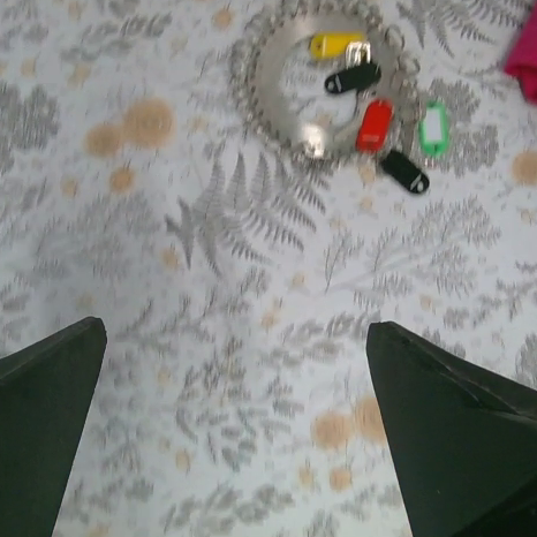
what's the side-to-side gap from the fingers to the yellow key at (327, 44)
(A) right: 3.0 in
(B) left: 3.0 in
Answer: A
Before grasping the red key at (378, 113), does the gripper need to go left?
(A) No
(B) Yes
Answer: A
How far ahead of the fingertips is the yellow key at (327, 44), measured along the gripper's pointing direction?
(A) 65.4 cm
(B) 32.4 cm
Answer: B
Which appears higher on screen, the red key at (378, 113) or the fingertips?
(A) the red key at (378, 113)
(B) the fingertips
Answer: A
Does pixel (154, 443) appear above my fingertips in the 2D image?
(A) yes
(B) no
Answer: B
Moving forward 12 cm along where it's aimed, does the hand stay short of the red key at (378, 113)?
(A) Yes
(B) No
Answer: A
